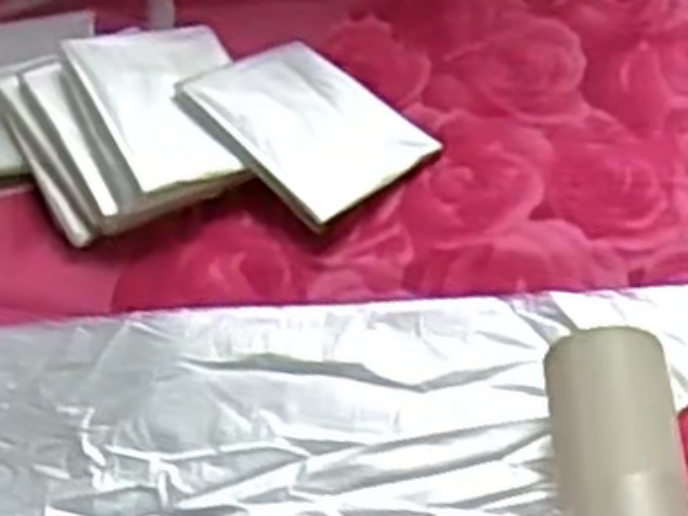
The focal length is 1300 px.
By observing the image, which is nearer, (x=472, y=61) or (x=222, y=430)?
(x=222, y=430)

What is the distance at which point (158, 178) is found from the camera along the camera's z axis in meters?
0.470

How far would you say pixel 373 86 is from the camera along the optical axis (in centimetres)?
51.4

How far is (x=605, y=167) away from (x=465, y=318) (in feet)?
0.276

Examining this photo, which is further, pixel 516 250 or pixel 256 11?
pixel 256 11

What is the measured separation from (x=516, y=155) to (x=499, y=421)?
0.111 metres

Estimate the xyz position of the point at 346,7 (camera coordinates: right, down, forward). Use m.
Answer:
(0.001, -0.105, 0.542)

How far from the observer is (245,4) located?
1.781 feet

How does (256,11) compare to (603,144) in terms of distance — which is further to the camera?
(256,11)

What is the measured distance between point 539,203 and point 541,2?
10.7cm

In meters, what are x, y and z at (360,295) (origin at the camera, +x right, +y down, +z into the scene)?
(0.006, 0.013, 0.461)

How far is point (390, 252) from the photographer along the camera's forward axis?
0.468m

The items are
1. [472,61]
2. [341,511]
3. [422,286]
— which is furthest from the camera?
[472,61]

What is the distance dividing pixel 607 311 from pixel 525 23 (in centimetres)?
14.4

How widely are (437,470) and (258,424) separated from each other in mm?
62

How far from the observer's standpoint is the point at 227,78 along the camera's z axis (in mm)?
501

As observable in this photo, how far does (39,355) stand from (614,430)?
0.201 meters

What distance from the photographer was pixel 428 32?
0.533 metres

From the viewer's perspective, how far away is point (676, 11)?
0.526 meters

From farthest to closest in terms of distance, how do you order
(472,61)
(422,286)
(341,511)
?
1. (472,61)
2. (422,286)
3. (341,511)

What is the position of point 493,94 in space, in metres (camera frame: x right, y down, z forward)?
(0.059, -0.065, 0.511)

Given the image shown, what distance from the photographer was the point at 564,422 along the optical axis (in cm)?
39.9

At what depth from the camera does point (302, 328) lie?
455mm
